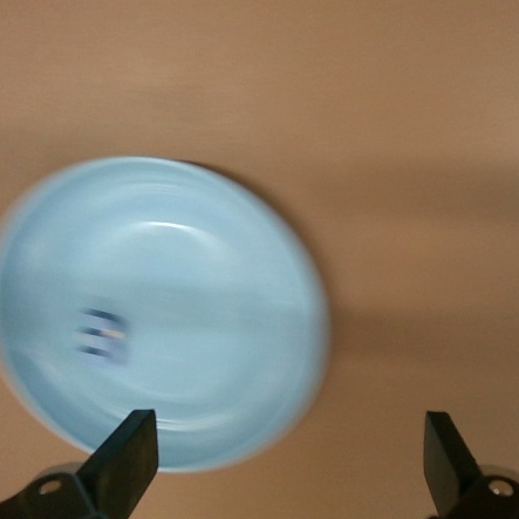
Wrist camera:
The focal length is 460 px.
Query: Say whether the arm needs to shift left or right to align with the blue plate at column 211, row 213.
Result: left
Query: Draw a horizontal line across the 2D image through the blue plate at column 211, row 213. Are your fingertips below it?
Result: yes
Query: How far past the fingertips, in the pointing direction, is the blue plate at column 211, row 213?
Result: 0.112 meters
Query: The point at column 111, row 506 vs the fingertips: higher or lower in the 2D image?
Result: lower
